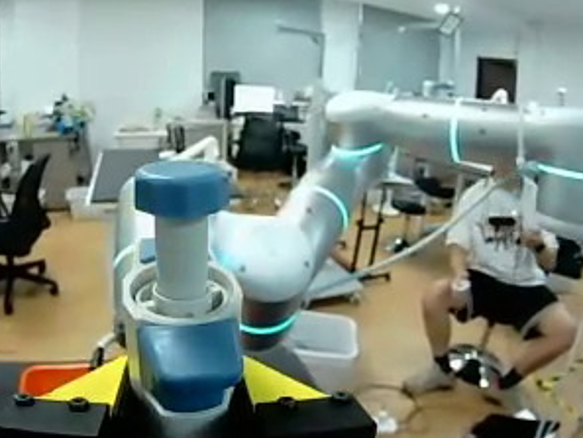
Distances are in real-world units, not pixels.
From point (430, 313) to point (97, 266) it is 7.0 ft.
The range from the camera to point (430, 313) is 5.9 ft.
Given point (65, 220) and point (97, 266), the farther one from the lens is point (65, 220).
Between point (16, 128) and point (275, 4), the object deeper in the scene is point (275, 4).
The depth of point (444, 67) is 20.9 ft.
